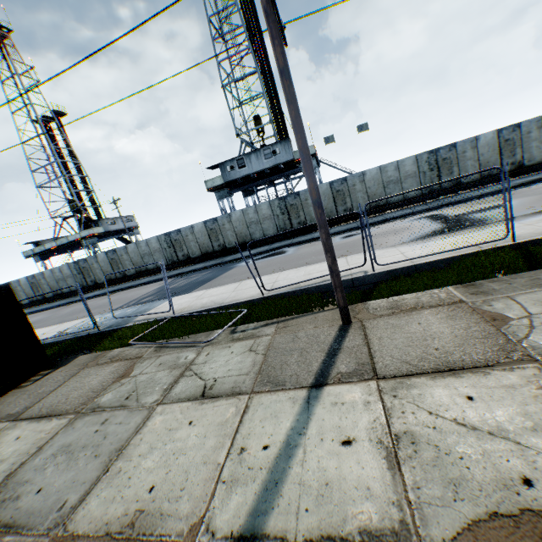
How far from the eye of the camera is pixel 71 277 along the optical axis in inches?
1110

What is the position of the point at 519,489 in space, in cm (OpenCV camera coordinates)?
(212, 187, 231)

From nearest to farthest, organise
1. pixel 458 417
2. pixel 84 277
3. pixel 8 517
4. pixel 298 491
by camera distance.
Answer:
pixel 298 491 → pixel 458 417 → pixel 8 517 → pixel 84 277

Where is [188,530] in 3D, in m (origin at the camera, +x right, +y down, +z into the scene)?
(-0.85, 2.67, 2.79)

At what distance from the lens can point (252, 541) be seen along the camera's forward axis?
253cm

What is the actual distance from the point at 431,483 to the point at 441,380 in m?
1.48

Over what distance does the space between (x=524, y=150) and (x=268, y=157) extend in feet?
59.9

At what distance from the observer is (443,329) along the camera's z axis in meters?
4.76

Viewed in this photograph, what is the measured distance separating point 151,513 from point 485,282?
7.12 meters

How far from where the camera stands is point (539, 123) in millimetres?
17219

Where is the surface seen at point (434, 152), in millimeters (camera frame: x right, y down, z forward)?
(11307, -8194, 18797)

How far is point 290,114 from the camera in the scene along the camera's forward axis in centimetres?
499

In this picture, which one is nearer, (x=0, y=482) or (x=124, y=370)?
(x=0, y=482)

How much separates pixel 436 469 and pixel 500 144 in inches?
900

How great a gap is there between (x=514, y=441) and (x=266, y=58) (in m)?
33.2

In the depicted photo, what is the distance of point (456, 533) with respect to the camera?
2.17 metres

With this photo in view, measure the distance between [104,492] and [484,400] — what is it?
16.1 feet

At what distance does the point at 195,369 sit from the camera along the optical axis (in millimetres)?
5965

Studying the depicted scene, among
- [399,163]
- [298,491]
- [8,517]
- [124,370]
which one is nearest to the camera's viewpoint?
[298,491]

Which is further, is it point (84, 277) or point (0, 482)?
point (84, 277)

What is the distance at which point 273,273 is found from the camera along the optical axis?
12289mm

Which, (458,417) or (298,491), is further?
(458,417)

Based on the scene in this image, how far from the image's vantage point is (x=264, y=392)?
4.53m
